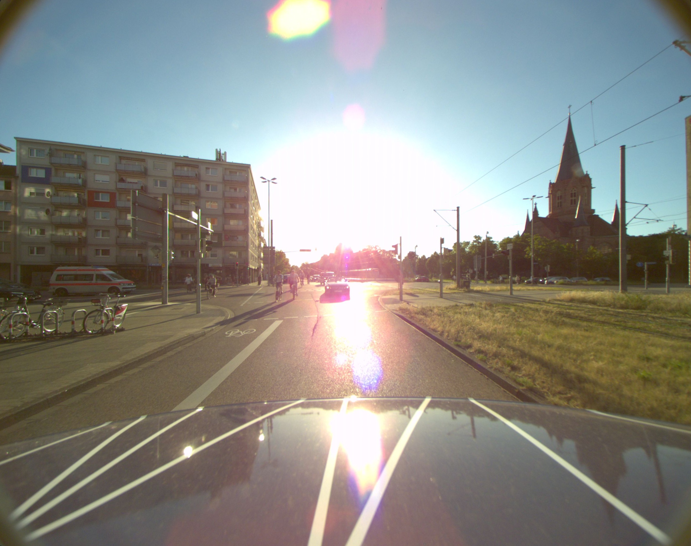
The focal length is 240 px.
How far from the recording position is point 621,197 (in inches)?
720

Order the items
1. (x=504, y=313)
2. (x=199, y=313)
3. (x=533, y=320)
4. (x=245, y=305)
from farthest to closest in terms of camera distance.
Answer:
1. (x=245, y=305)
2. (x=199, y=313)
3. (x=504, y=313)
4. (x=533, y=320)

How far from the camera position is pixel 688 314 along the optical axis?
8045mm

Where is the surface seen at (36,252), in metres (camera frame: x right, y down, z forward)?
(-45.06, -3.42, 35.18)

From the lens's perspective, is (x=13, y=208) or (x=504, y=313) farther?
(x=13, y=208)

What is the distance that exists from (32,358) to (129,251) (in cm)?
4374

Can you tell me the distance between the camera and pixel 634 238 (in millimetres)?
70702

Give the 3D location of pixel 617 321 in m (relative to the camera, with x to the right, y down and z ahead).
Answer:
(8.97, 1.50, 8.03)

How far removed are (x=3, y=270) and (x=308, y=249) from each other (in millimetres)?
43810

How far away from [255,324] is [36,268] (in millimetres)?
51192

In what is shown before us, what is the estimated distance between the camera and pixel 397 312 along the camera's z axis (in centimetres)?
982

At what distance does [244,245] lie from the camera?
4125 centimetres

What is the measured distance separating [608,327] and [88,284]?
1242 inches

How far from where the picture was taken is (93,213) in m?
36.5

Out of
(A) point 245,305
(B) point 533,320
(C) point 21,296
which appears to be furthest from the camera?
(C) point 21,296

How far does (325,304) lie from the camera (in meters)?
13.3

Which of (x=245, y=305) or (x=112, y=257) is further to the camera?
(x=112, y=257)

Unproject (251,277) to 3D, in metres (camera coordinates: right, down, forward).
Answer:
(-18.54, 0.41, 47.30)

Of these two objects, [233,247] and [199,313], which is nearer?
[199,313]

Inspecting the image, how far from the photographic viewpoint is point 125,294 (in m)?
22.0

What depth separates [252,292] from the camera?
71.4ft

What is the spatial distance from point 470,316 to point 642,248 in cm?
9628

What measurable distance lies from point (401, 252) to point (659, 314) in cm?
977
